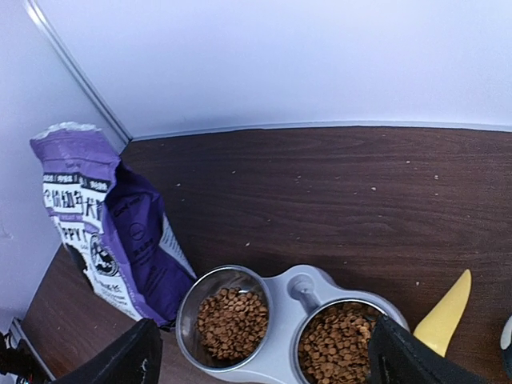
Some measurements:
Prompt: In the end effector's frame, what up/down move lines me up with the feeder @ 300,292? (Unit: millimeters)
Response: 153 mm down

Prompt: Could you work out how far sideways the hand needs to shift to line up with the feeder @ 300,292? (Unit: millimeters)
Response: 47 mm to the right

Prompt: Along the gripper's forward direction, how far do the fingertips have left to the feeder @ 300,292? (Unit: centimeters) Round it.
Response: 18 cm

